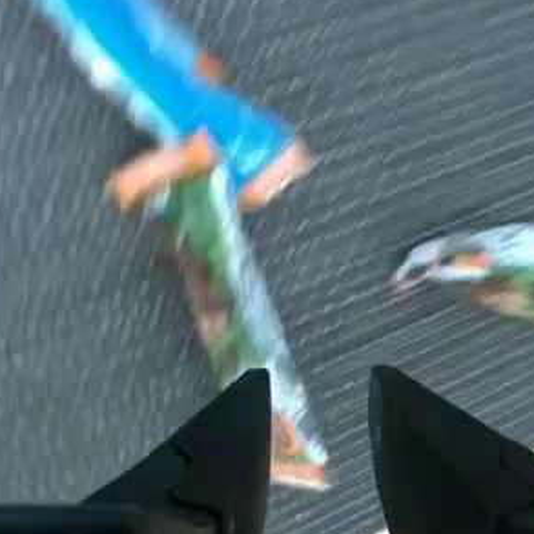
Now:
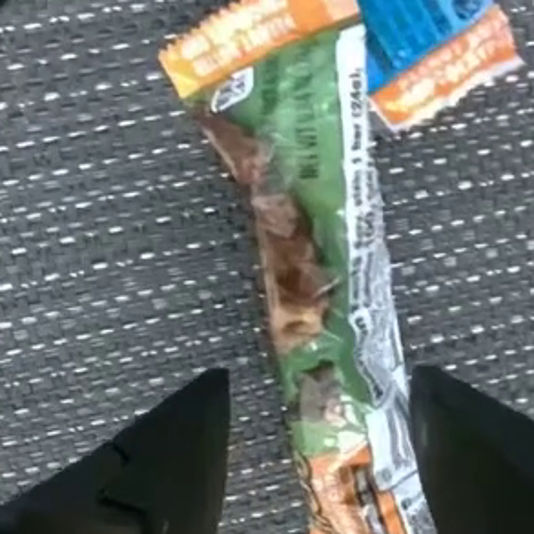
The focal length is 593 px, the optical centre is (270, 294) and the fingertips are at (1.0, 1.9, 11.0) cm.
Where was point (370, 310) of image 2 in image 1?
[255, 310]
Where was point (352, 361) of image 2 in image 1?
[249, 341]
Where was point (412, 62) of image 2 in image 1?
[257, 172]
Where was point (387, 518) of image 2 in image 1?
[285, 427]
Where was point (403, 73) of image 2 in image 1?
[251, 180]
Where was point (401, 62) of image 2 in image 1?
[250, 174]
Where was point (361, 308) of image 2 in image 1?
[249, 310]
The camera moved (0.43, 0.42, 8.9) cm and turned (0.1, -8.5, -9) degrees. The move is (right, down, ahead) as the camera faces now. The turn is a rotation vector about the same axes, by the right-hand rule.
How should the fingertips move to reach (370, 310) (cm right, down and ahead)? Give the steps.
In image 1: (255, 310)
Lens distortion: small, but the shift is too small to rely on once the turn is undone
Estimated depth ≈ 11.3 cm
Right of the camera = (x − centre x) × depth / focal length = (370 − 270) × 11.3 / 593 = 1.9 cm
Down from the camera = (y − centre y) × depth / focal length = (310 − 294) × 11.3 / 593 = 0.3 cm
From the fingertips = (right, down, depth) − fingertips = (1.9, 0.3, 11.3) − (1.0, 1.9, 11.0) = (0.9, -1.6, 0.3) cm
Between the fingers? maybe
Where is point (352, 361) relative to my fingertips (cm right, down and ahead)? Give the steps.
In image 1: (249, 341)
Lens distortion: small, but the shift is too small to rely on once the turn is undone
Estimated depth ≈ 11.5 cm
Right of the camera = (x − centre x) × depth / focal length = (352 − 270) × 11.5 / 593 = 1.6 cm
Down from the camera = (y − centre y) × depth / focal length = (361 − 294) × 11.5 / 593 = 1.3 cm
From the fingertips = (right, down, depth) − fingertips = (1.6, 1.3, 11.5) − (1.0, 1.9, 11.0) = (0.6, -0.6, 0.5) cm
Between the fingers? maybe
